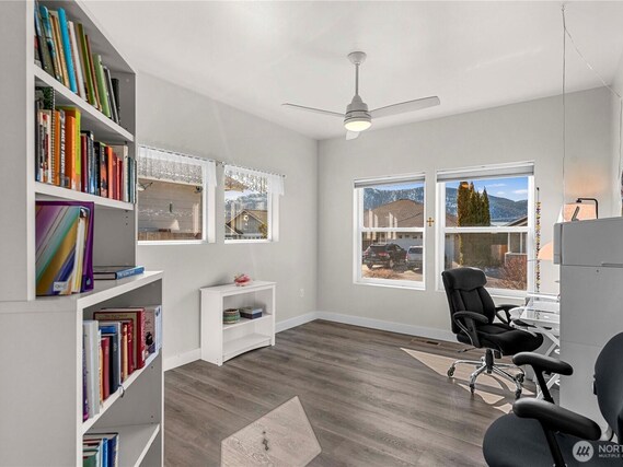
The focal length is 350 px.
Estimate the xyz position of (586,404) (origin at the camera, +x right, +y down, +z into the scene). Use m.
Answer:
(1.46, 0.91, 1.79)

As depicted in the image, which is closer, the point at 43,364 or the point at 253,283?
the point at 43,364

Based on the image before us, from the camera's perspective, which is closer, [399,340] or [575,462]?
[575,462]

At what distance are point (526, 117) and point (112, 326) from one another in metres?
4.22

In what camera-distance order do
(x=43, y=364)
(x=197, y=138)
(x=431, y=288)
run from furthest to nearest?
(x=431, y=288)
(x=197, y=138)
(x=43, y=364)

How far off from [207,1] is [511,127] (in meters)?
3.31

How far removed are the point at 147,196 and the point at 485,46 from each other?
3.15 meters

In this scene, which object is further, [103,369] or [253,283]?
[253,283]

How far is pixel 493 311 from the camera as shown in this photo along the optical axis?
3.22m

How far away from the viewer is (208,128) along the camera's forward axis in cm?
379

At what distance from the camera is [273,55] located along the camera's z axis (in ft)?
9.21

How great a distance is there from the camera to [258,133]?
439cm

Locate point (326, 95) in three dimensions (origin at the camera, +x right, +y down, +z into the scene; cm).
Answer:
(17, -144, 362)

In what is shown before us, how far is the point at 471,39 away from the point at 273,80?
5.65 ft

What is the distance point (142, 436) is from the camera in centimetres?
151

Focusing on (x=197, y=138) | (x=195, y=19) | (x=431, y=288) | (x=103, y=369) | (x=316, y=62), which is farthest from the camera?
(x=431, y=288)

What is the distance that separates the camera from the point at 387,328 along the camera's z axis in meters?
4.68

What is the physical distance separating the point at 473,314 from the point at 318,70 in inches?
97.3

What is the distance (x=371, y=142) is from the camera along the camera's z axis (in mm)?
4833

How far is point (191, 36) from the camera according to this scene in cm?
258

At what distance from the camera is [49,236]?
102 centimetres

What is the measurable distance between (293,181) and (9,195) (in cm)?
410

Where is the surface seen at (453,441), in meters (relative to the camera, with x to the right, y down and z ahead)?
(0.91, 1.33, 2.18)
